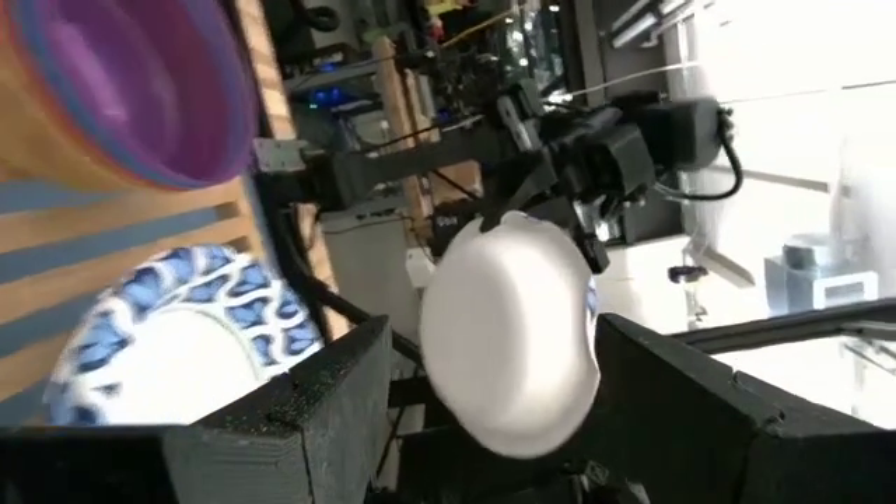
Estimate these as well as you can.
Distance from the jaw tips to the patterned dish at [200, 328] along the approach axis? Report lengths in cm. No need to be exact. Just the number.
14
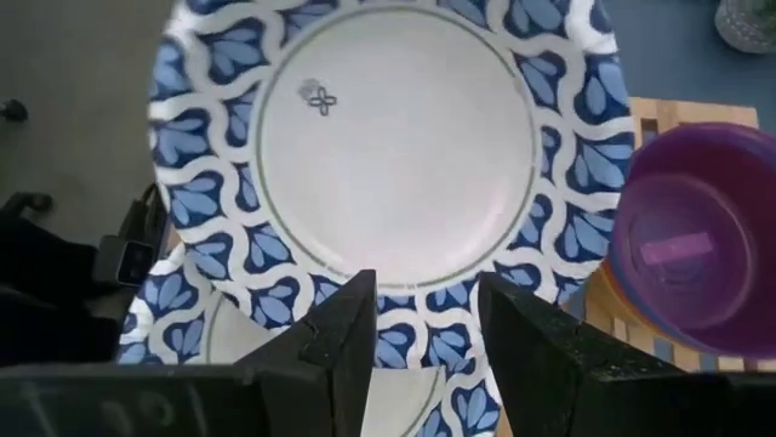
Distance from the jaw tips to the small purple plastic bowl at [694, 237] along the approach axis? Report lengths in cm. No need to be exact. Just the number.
11
